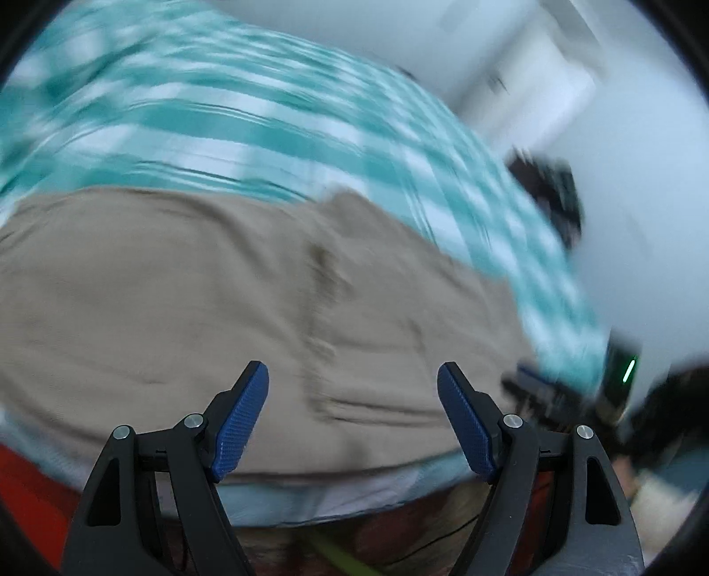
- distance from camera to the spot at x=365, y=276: 0.255 metres.
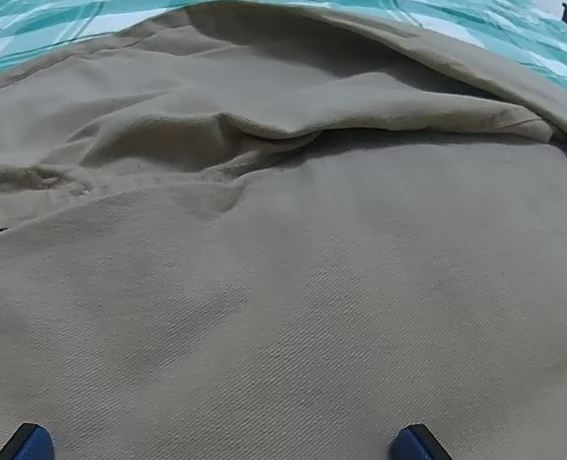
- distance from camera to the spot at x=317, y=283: 0.124 metres.
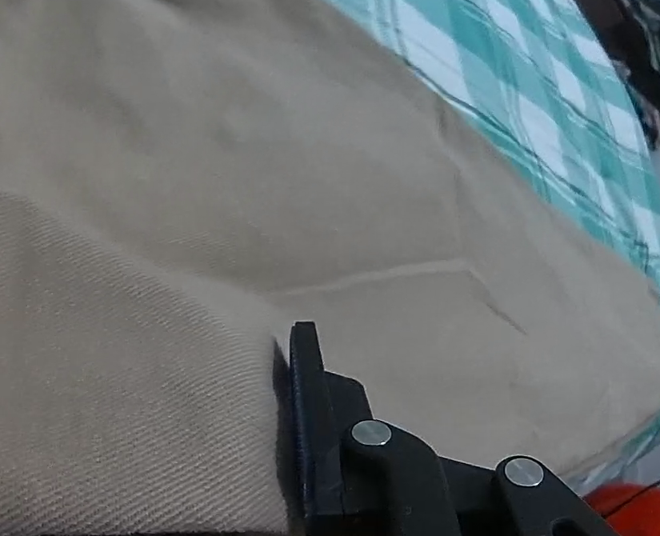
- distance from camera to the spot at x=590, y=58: 0.720 metres.
